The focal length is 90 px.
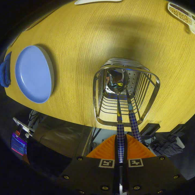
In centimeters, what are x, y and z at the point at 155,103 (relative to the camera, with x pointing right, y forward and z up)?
(16.0, 20.9, -1.8)

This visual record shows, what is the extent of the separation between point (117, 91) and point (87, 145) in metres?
0.341

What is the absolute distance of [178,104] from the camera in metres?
0.193

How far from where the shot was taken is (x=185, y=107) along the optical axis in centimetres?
19.2

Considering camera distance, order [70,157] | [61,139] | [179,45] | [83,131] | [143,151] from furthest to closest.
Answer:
[83,131]
[61,139]
[70,157]
[179,45]
[143,151]

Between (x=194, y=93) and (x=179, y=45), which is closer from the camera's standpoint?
(x=179, y=45)

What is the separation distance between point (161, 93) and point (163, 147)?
33.89 inches

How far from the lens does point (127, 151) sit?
77mm

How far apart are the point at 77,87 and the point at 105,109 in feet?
0.356

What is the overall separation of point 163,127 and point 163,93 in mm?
211

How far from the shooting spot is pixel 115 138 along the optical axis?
113 mm

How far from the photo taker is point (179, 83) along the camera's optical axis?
6.15 inches

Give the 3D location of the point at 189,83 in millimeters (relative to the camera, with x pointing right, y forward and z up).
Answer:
(248, 144, 51)

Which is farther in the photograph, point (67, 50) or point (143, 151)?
point (67, 50)

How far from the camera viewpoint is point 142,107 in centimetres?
22.7

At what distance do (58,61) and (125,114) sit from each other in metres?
0.260

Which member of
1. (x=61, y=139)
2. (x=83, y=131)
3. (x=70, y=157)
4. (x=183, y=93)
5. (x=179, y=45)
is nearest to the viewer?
(x=179, y=45)

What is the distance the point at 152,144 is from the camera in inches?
28.57

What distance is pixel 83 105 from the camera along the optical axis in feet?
0.858

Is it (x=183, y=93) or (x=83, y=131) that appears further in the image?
(x=83, y=131)

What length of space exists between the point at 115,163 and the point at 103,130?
4.785 feet

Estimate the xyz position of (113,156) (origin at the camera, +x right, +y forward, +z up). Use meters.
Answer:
(0.011, 0.073, -0.070)

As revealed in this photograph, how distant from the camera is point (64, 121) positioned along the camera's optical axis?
1.525ft
